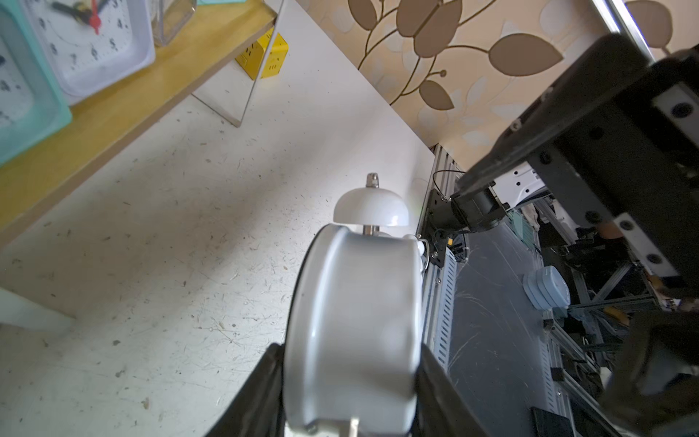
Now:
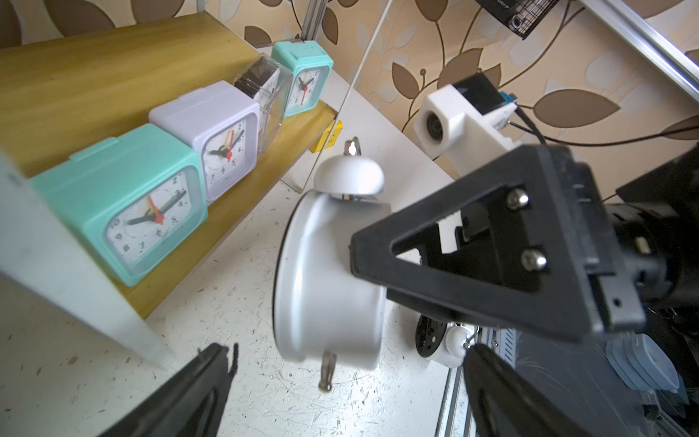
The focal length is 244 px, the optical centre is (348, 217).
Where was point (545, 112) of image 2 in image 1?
[499, 57]
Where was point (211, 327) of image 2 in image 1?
[126, 282]
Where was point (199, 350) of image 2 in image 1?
[111, 308]
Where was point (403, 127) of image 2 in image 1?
[360, 64]
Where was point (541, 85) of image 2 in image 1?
[498, 26]
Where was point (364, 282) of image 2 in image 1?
moved
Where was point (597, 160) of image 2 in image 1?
hidden
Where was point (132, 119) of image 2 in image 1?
out of view
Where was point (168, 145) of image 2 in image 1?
out of view
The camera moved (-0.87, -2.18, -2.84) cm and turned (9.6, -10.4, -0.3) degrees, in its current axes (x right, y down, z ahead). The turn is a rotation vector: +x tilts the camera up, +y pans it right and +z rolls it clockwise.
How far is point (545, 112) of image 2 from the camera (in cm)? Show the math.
In image 1: (499, 57)
Lens distortion: small, but non-square pixels can throw off triangulation
Estimated depth ~ 59.1 cm
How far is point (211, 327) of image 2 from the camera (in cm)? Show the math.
In image 1: (126, 282)
Lens distortion: small
Corrected for the turn = (126, 282) rotated by (-9.6, 10.4, 0.3) degrees = (187, 315)
Parallax in x = 187 - 211 = -24 px
Pixels from centre = 187 - 348 = -161 px
Depth = (focal length * move right - pixels from centre * move ahead) / parallax = (244 * (-0.87) - (-161) * (-2.84)) / (-24) = (-212.28 - 457.24) / (-24) = -669.52 / (-24) = 27.9 cm
